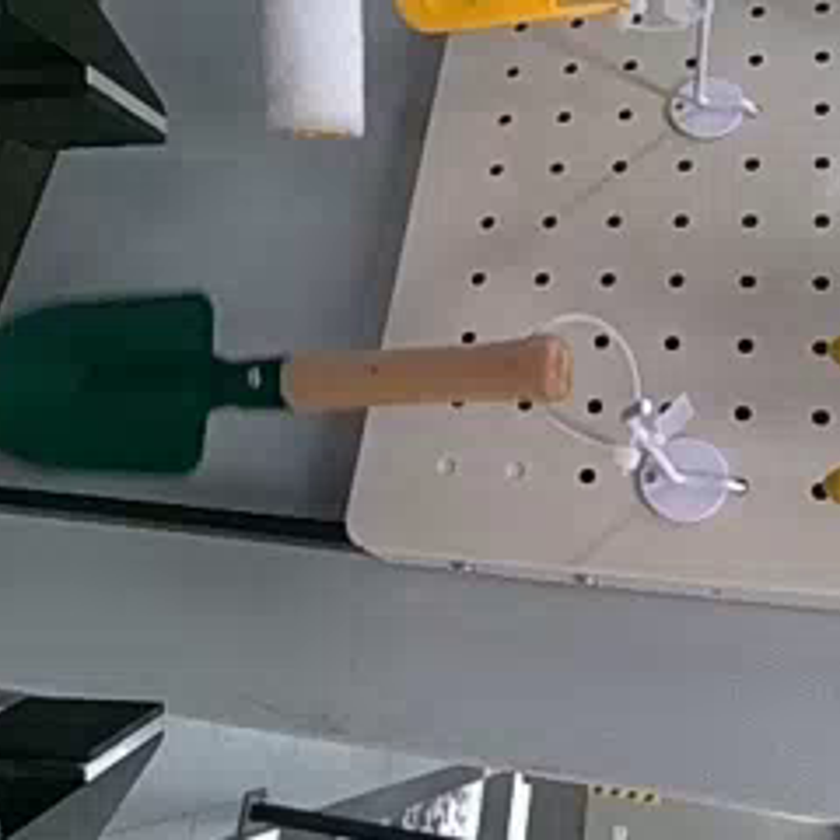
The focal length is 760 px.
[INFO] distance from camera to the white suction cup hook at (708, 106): 13.3 inches
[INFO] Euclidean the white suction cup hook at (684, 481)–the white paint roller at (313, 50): 8.9 inches
